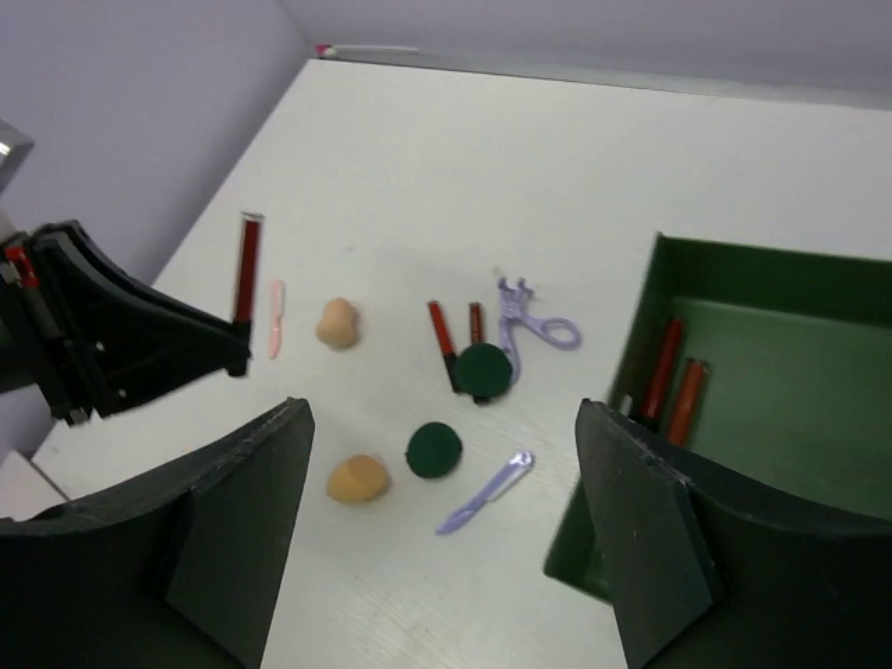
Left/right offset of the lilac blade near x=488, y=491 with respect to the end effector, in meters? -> 0.039 meters to the right, approximately.
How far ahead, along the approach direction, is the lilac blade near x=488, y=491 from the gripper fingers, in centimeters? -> I'd say 12.1 centimeters.
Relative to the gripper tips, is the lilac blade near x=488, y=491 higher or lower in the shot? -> The lilac blade near x=488, y=491 is lower in the shot.
